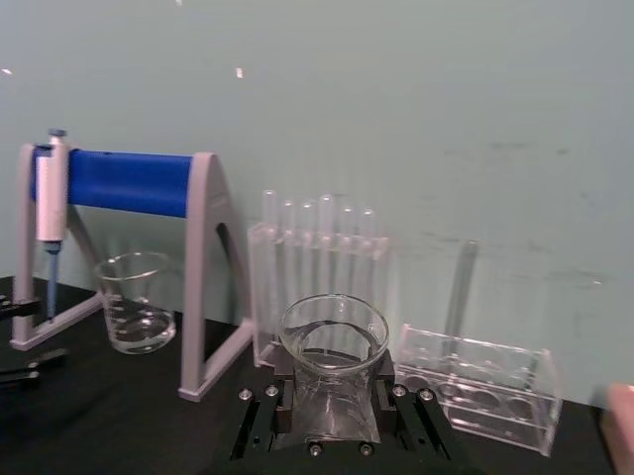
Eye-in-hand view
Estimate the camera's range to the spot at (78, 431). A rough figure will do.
~40 centimeters
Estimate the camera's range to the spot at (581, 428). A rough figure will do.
~41 centimeters
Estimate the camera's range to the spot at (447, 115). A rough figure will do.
~40 centimeters
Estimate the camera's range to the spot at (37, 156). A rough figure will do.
~49 centimeters
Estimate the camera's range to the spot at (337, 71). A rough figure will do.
~42 centimeters
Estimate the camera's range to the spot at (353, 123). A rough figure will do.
~44 centimeters
